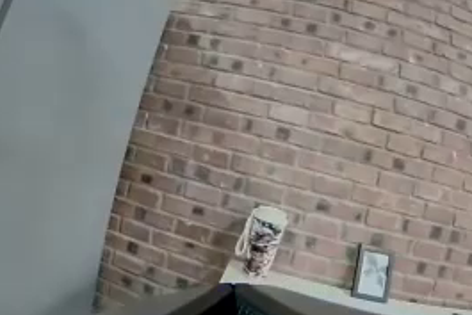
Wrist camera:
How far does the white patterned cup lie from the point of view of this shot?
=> about 0.636m
